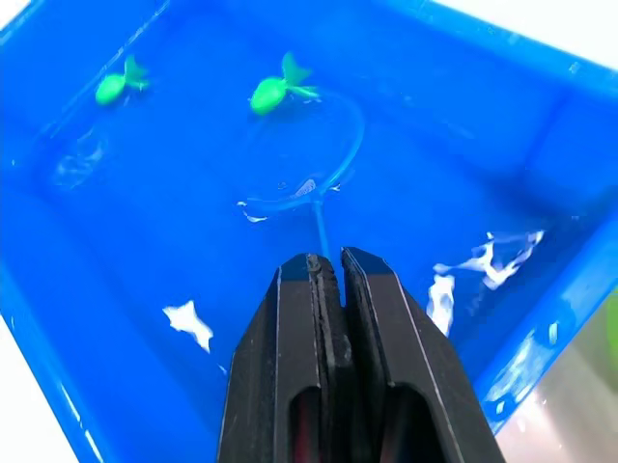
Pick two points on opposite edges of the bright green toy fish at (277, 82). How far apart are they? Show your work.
Actual size ≈ 3.0 cm
Endpoints: (255, 90), (310, 72)
Size in the image = √((310 − 255)² + (90 − 72)²) = 58 px
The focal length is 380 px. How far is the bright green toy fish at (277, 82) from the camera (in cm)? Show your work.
Depth = focal length × actual size / size in the image = 380 × 3.0 / 58 = 19.7 cm
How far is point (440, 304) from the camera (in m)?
0.145
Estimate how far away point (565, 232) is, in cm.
14.2
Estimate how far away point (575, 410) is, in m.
0.125
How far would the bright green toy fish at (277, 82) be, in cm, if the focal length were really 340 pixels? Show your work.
Depth = focal length × actual size / size in the image = 340 × 3.0 / 58 = 17.6 cm
